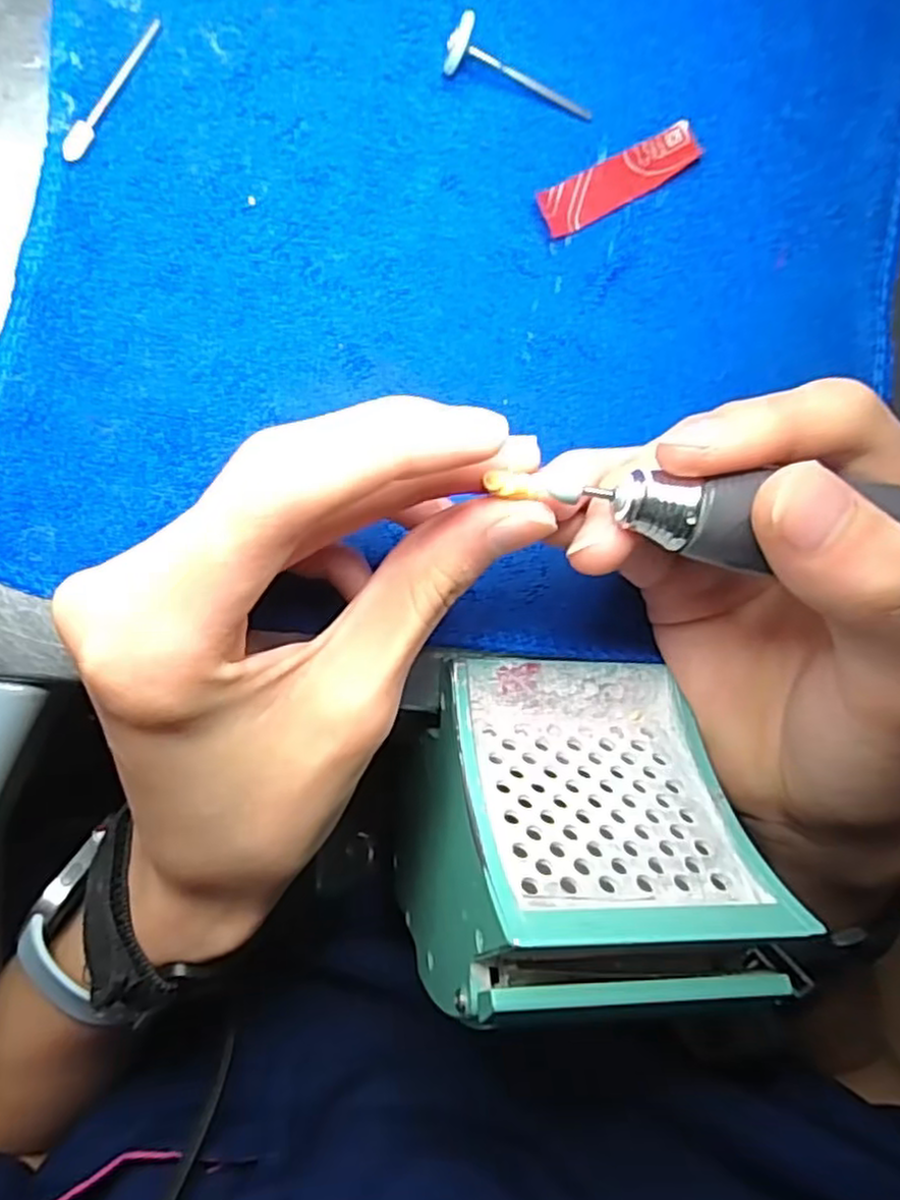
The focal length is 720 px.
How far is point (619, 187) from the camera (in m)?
0.218
